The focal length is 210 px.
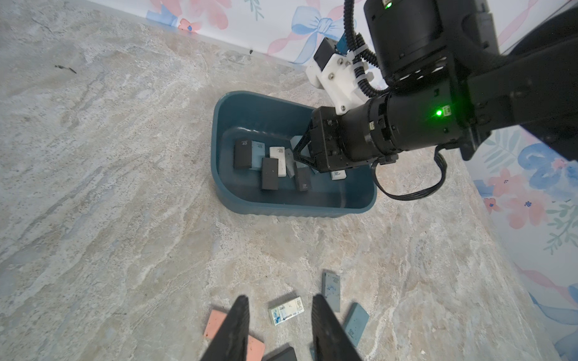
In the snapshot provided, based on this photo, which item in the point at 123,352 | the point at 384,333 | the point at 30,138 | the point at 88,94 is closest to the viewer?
the point at 123,352

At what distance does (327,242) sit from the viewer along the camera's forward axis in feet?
1.09

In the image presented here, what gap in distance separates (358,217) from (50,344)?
396 millimetres

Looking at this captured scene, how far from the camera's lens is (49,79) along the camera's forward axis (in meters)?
0.26

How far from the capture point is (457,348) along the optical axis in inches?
13.89

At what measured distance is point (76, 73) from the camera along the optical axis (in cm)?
27.8

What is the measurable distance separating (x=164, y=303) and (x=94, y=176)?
0.16 m

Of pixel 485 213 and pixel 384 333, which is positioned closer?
pixel 384 333

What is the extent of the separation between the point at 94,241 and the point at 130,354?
0.366 feet

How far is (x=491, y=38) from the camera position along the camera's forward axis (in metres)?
0.15

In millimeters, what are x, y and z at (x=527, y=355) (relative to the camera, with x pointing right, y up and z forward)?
(449, -308, 412)

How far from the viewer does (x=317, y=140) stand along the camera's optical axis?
0.24 metres

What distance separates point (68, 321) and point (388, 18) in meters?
0.36

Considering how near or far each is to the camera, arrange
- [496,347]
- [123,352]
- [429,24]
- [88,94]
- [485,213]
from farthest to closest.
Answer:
1. [485,213]
2. [496,347]
3. [88,94]
4. [123,352]
5. [429,24]

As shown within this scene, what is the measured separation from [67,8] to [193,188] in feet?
1.08

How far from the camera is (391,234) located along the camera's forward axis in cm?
39.4

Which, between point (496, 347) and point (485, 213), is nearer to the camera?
point (496, 347)

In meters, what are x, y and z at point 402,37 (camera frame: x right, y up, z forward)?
(0.084, 0.100, 0.162)

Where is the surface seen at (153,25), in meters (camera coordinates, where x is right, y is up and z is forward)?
(-0.239, 0.256, 0.368)

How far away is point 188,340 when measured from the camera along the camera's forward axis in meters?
0.22

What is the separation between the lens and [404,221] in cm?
42.3

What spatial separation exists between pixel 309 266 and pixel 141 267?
0.21 m

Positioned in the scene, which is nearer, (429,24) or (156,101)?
(429,24)
